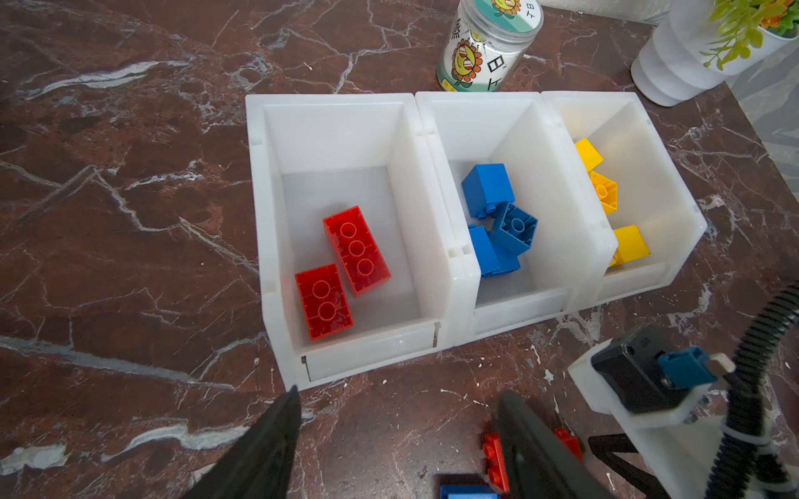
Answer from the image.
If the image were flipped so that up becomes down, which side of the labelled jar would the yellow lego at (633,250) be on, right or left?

Right.

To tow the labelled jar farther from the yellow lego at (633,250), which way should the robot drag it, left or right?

Left.

